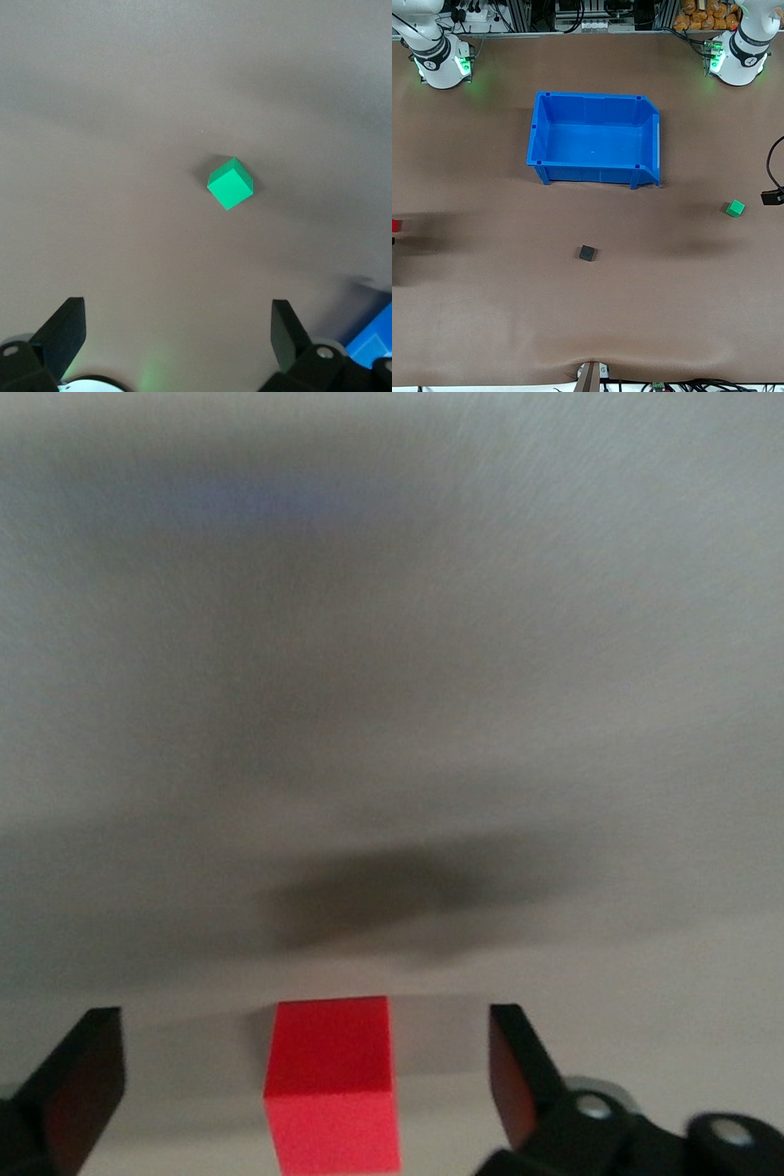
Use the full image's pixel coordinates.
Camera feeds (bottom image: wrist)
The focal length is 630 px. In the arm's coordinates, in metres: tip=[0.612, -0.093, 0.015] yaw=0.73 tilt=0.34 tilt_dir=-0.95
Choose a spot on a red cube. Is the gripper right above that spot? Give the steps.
Red cube: at (332, 1082)
Spot straight below the gripper: (315, 945)
Gap right in the image ≈ 0.006 m
Gap up in the image ≈ -0.024 m
Image right, in the arm's axes = (cos(yaw), sin(yaw)) = (cos(0.73), sin(0.73)) = (0.745, 0.667)
Image up, in the arm's axes = (-sin(yaw), cos(yaw)) = (-0.667, 0.745)
Move = gap right × image right + gap up × image up = 0.006 × (0.745, 0.667) + (-0.024) × (-0.667, 0.745) = (0.020, -0.014) m
Goal = tip + move = (0.612, -0.093) + (0.020, -0.014) = (0.632, -0.107) m
Length of the move = √(0.020² + (-0.014)²) = 0.024 m
Lined up (within 0.02 m)? 0.024 ≥ 0.02, so no
